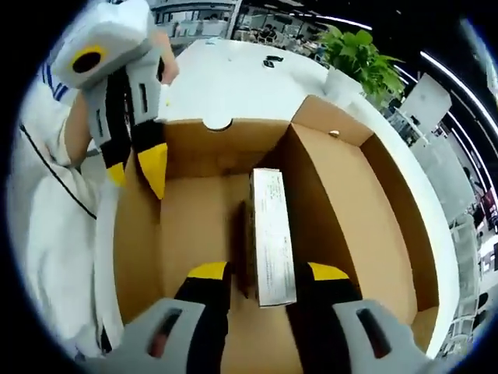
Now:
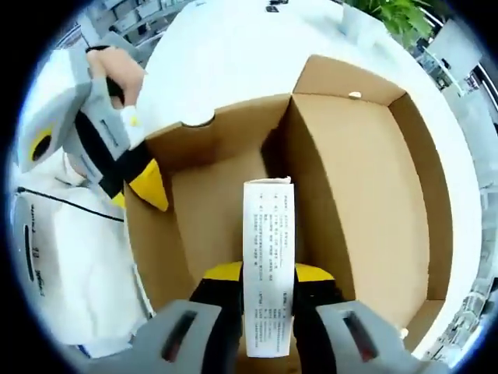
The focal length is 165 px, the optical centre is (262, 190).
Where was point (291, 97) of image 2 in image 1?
[289, 124]
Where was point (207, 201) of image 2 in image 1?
[196, 209]
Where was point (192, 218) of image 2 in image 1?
[177, 223]
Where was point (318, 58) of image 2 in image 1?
[314, 97]
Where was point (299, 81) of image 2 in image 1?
[297, 113]
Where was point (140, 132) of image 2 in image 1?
[166, 114]
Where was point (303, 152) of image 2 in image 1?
[296, 167]
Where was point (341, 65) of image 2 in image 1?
[330, 106]
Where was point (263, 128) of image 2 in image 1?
[261, 150]
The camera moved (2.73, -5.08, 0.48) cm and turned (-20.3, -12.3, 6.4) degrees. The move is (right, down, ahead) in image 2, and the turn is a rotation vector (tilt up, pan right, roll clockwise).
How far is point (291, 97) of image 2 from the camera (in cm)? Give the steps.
Same point in image 1: (289, 124)
Lens distortion: too large to triangulate
Depth by eye ≈ 11.6 cm
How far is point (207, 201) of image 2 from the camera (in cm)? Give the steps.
Same point in image 1: (196, 209)
Lens distortion: small
Without the rotation = (196, 209) rotated by (20.3, 12.3, -6.4) degrees = (233, 155)
Shift in y = 155 - 201 = -46 px
Pixels from centre = 155 - 190 = -35 px
Depth = (focal length · move down - pixels from centre · move ahead) / shift = (165 · (-5.08) - (-35) · 0.48) / (-46) = (-838.2 - (-16.8)) / (-46) = -821.4 / (-46) = 17.9 cm
